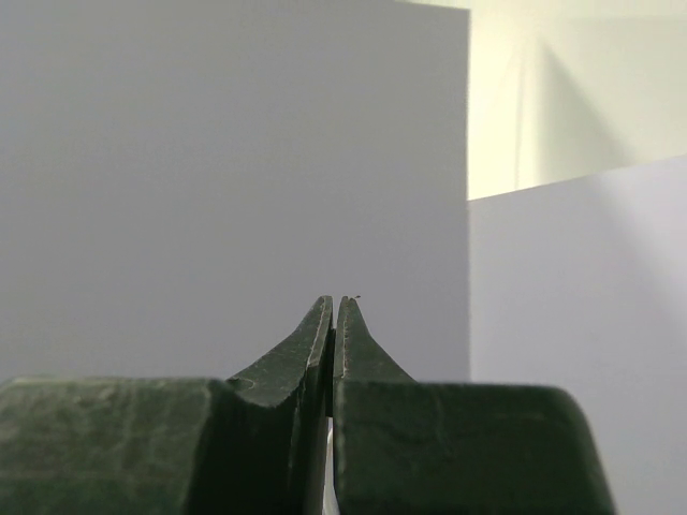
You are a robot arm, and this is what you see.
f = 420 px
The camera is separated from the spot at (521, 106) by 61.1 cm.
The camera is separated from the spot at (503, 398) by 3.3 cm.
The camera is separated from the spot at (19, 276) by 52.6 cm.
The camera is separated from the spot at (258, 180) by 56.2 cm.
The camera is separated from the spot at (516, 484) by 2.9 cm.
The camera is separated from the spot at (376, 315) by 58.5 cm.
